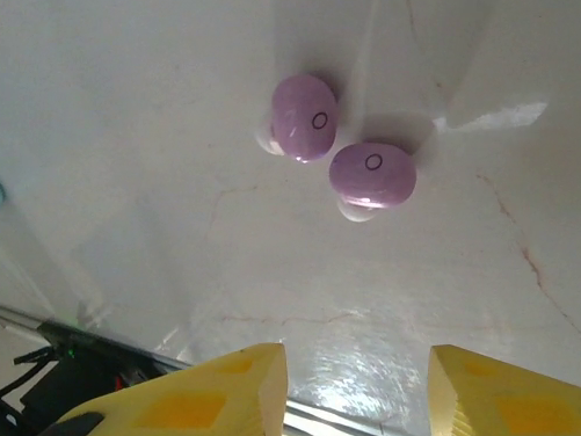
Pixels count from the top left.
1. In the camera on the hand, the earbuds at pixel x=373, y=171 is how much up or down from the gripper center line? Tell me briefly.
3.1 cm up in the wrist view.
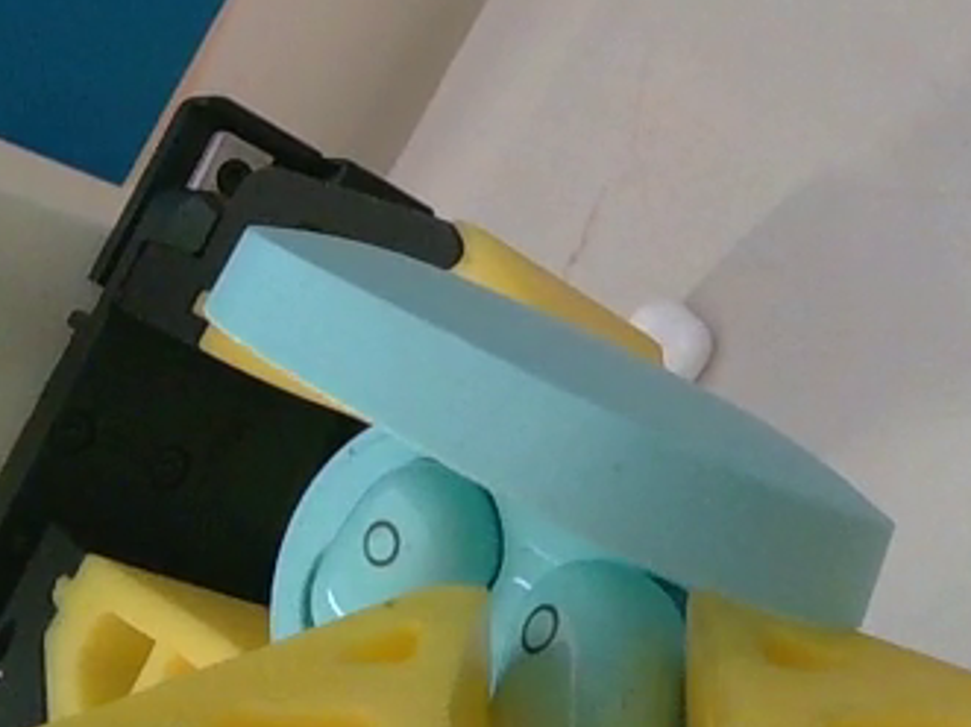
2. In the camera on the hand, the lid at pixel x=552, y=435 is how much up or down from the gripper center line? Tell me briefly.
2.4 cm up in the wrist view.
